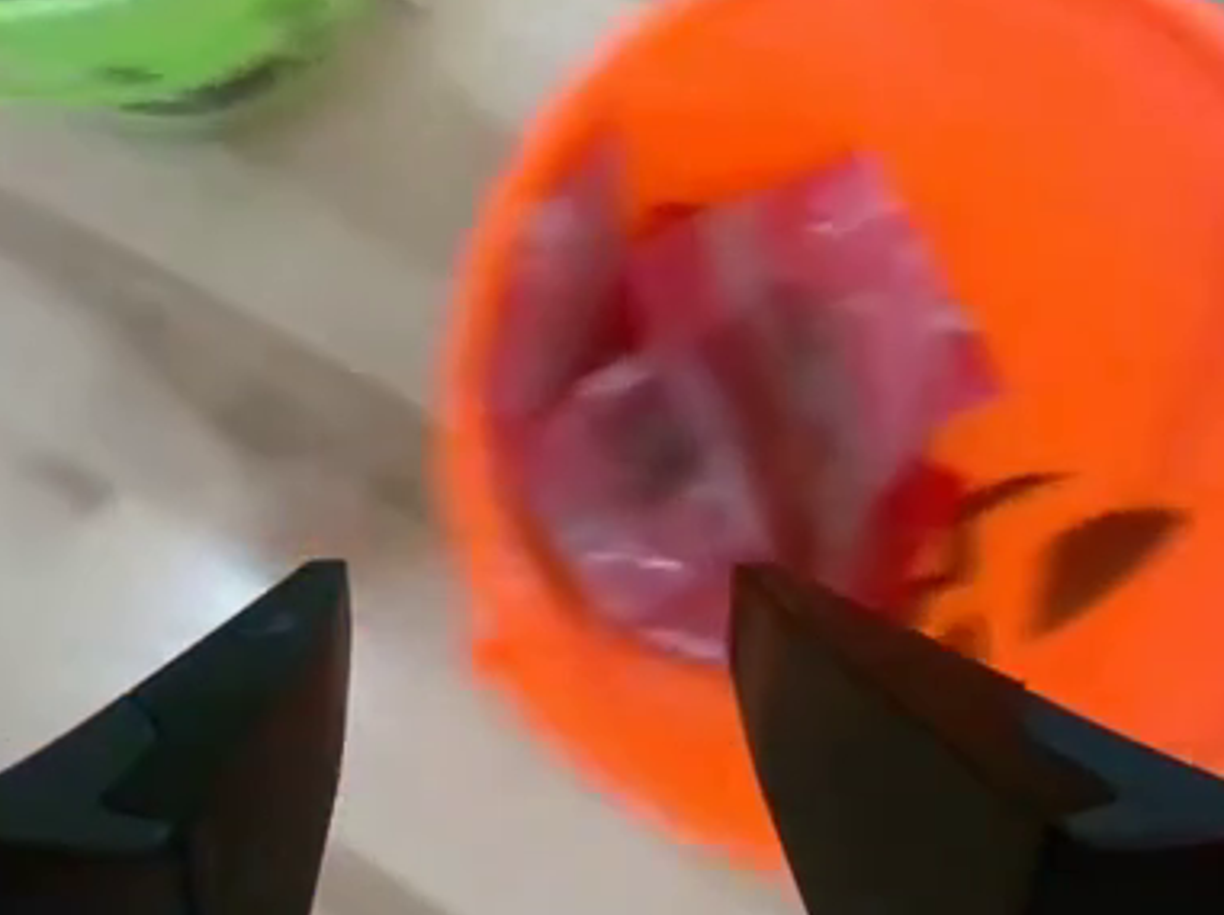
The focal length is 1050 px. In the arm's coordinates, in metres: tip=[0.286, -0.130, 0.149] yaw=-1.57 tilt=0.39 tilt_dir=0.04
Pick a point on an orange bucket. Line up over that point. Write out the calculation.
Orange bucket: pixel (1138, 194)
Spot straight below the gripper: (540, 575)
Error right in the picture ≈ 0.108 m
Error up in the picture ≈ 0.066 m
Picture right, in the arm's axes = (cos(yaw), sin(yaw)) = (cos(-1.57), sin(-1.57)) = (0.001, -1.000)
Picture up, in the arm's axes = (-sin(yaw), cos(yaw)) = (1.000, 0.001)
Move = error right * picture right + error up * picture up = 0.108 * (0.001, -1.000) + 0.066 * (1.000, 0.001) = (0.066, -0.108) m
Goal = tip + move = (0.286, -0.130) + (0.066, -0.108) = (0.352, -0.238) m
Length of the move = sqrt(0.066^2 + (-0.108)^2) = 0.127 m
Lined up already (within 0.02 m)? 0.127 >= 0.02, so no
